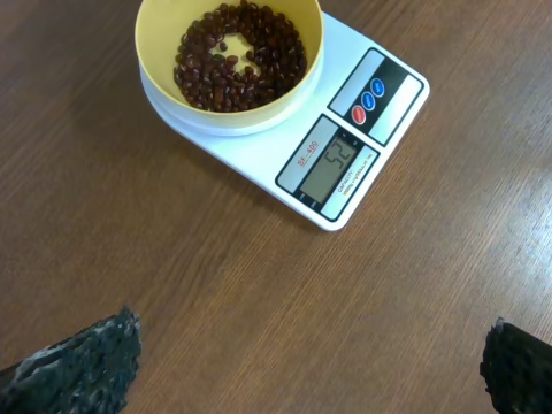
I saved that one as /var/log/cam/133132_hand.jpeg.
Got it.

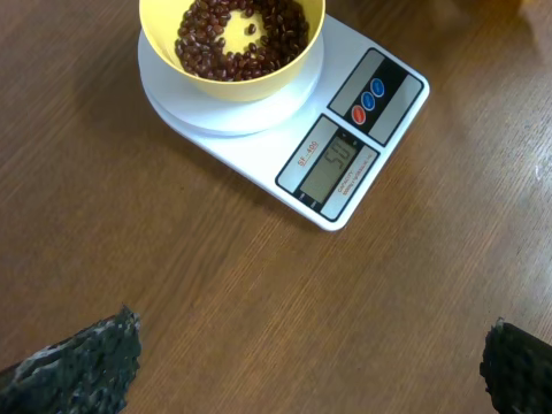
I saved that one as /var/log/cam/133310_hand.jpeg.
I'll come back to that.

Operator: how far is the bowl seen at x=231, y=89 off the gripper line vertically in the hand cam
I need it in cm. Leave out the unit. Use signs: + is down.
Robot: -3.6
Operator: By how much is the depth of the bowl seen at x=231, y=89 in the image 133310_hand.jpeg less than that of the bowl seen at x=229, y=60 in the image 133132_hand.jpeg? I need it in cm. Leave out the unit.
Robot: 4.2
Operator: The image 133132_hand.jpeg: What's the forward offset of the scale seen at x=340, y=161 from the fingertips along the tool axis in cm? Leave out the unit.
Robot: 20.5
